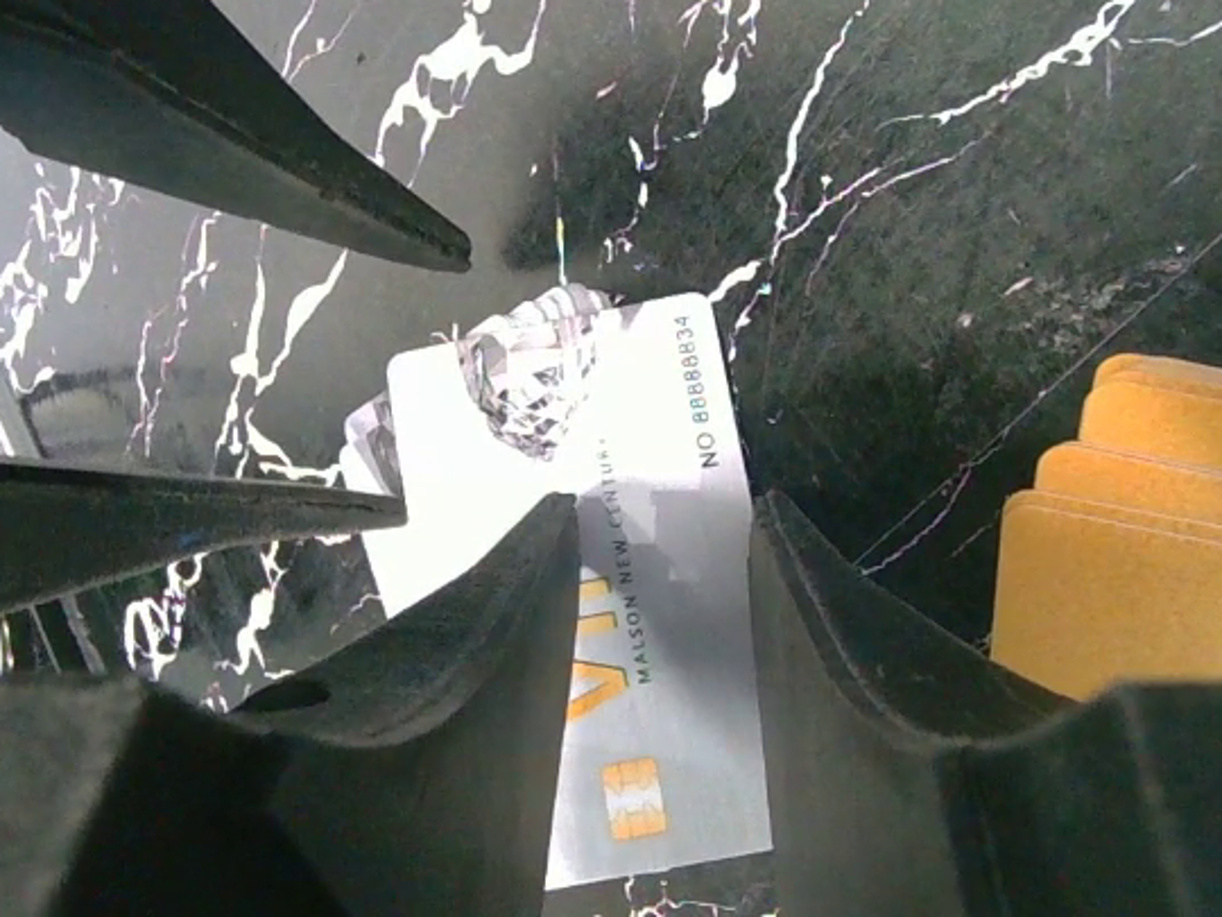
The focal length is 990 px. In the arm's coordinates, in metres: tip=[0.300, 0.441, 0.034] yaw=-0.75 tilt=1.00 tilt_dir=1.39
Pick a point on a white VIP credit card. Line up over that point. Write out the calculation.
White VIP credit card: pixel (661, 768)
Where the gripper would land: (695, 500)
Offset right in the image: about -0.003 m
Offset up in the image: about -0.042 m
Image right, in the arm's axes = (cos(yaw), sin(yaw)) = (cos(-0.75), sin(-0.75)) = (0.732, -0.682)
Image up, in the arm's axes = (-sin(yaw), cos(yaw)) = (0.682, 0.732)
Move = offset right * image right + offset up * image up = -0.003 * (0.732, -0.682) + (-0.042) * (0.682, 0.732) = (-0.031, -0.029) m
Goal = tip + move = (0.300, 0.441) + (-0.031, -0.029) = (0.269, 0.412) m
Length of the move = sqrt((-0.031)^2 + (-0.029)^2) = 0.042 m
Lined up before the move (within 0.02 m)? 0.042 >= 0.02, so no
